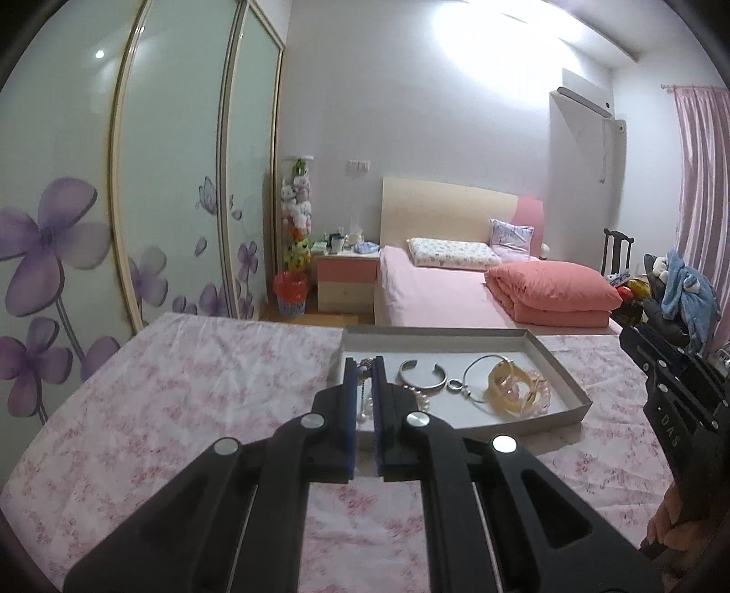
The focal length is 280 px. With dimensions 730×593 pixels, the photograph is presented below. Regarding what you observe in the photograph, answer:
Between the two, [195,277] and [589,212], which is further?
[589,212]

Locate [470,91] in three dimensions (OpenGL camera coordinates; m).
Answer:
(0.878, 1.706, -1.741)

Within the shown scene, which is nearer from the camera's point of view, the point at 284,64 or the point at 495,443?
the point at 495,443

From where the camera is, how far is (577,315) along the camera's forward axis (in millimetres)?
1104

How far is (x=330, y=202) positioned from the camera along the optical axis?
2123mm

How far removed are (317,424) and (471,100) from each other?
2.54 metres

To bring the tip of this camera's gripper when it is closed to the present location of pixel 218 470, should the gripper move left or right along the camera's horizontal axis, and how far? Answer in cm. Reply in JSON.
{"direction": "left", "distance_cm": 3.4}

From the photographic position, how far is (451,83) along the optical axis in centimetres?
172.0

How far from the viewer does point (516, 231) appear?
2.01m

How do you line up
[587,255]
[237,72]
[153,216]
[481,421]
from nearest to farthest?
[481,421] < [153,216] < [237,72] < [587,255]

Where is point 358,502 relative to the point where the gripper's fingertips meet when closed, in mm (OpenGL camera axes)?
(-4, -144, -67)

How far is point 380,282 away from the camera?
177.0 centimetres

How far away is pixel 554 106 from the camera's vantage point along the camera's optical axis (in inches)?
67.16

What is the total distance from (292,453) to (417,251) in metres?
1.88

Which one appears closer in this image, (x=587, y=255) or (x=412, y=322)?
(x=412, y=322)

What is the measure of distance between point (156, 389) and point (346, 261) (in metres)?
1.72

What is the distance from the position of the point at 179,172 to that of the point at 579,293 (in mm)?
1889

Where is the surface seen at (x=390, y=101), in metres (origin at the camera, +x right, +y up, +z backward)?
(0.205, 1.542, -1.809)

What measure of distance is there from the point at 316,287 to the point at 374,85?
1.71 m

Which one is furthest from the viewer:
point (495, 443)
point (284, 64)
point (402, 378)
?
point (284, 64)

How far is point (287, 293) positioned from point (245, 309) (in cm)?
32.7

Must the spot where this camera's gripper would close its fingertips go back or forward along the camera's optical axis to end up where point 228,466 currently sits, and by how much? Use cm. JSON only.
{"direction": "back", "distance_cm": 7.8}

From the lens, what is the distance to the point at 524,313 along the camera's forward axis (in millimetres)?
1157

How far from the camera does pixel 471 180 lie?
6.687 ft

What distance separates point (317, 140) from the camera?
6.349 feet

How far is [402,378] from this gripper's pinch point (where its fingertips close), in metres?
0.24

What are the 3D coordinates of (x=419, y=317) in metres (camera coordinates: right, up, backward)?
(0.239, -0.085, -1.200)
